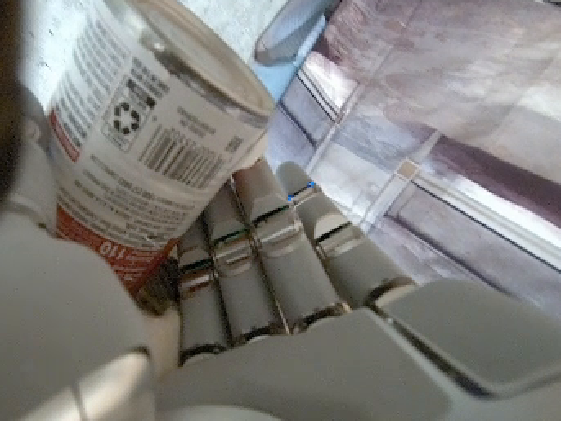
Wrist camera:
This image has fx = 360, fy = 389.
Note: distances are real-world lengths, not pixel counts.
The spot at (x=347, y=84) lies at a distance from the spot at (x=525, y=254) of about 38.6 cm.
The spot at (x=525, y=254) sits 48.1 cm from the camera.
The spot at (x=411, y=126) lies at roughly 60.8 cm from the camera.
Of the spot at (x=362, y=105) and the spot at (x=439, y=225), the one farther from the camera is the spot at (x=362, y=105).
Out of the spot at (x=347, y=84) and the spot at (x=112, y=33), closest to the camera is the spot at (x=112, y=33).
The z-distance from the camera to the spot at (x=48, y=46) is 53.2 cm.
